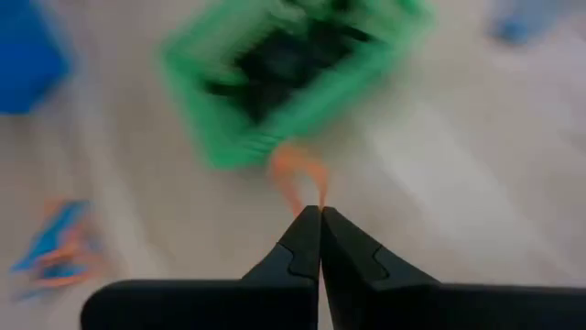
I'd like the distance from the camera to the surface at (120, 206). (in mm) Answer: Its depth is about 263 mm.
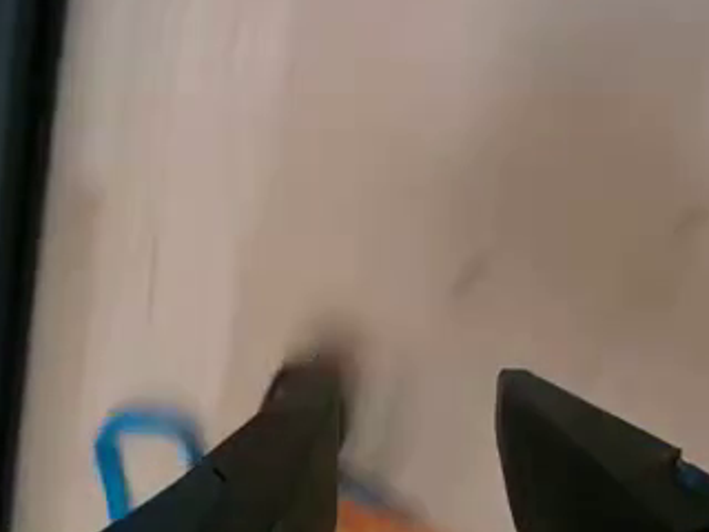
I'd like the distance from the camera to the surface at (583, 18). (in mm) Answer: Its depth is about 156 mm.
